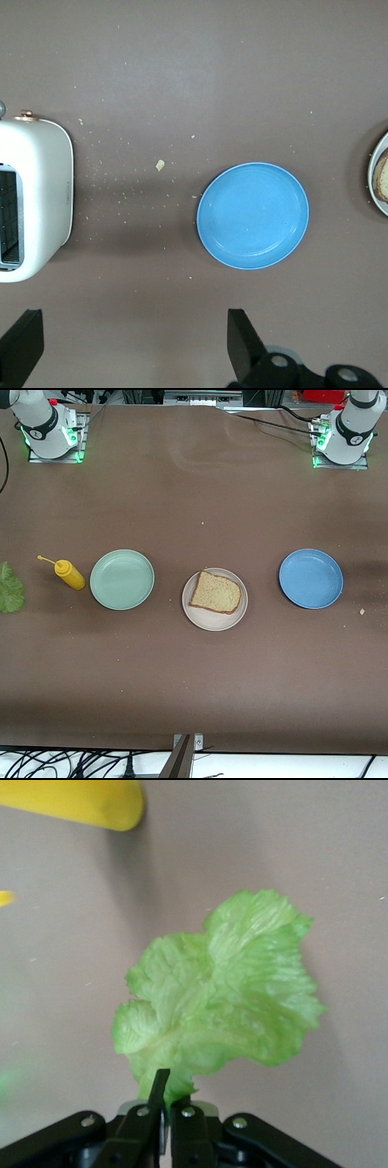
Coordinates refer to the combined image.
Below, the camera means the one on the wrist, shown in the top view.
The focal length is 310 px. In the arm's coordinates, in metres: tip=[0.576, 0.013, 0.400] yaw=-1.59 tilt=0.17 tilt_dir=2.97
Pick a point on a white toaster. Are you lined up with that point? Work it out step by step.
White toaster: pixel (43, 194)
Spot straight below the gripper: (156, 173)
Offset right in the image ≈ -0.147 m
Offset up in the image ≈ 0.001 m
Image right, in the arm's axes = (cos(yaw), sin(yaw)) = (cos(-1.59), sin(-1.59)) = (-0.019, -1.000)
Image up, in the arm's axes = (-sin(yaw), cos(yaw)) = (1.000, -0.019)
Move = offset right × image right + offset up × image up = -0.147 × (-0.019, -1.000) + 0.001 × (1.000, -0.019) = (0.004, 0.147) m
New position = tip + move = (0.576, 0.013) + (0.004, 0.147) = (0.580, 0.160) m
Length of the move = √(0.004² + 0.147²) = 0.147 m
Lined up (within 0.02 m)? 0.147 ≥ 0.02, so no
